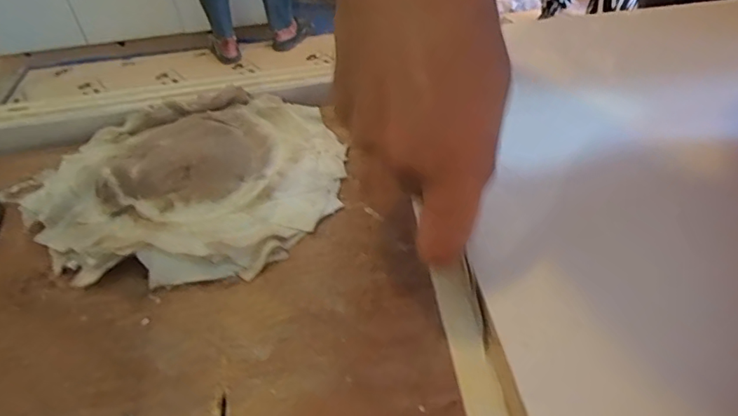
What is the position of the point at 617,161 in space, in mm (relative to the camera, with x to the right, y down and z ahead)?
(138, -26, 277)

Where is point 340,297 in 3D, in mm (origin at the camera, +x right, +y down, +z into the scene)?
(-14, 45, 253)

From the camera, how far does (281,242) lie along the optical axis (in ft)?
0.900

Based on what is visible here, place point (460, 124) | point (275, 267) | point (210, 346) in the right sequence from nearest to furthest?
point (460, 124) → point (210, 346) → point (275, 267)

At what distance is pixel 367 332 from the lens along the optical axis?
0.780ft

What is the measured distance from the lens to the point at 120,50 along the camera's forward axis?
6.004ft

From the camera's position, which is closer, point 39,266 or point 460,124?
point 460,124

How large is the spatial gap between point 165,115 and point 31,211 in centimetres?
10.8

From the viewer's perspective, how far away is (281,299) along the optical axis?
0.253 metres

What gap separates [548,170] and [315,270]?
13.8cm

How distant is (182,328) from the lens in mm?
243

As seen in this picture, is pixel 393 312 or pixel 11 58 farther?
pixel 11 58

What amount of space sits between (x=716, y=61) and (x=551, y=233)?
233mm

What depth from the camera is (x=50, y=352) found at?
23.4 cm

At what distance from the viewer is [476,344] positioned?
0.229 meters

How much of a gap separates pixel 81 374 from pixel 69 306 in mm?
44

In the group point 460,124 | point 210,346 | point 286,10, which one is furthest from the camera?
point 286,10

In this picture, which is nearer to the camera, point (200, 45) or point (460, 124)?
point (460, 124)

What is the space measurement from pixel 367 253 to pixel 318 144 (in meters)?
0.098

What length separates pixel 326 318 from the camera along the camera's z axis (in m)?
0.244

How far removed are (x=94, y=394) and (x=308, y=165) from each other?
171mm

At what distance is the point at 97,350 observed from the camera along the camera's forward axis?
0.768ft

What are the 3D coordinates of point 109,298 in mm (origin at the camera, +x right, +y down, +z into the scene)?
(-135, 47, 256)
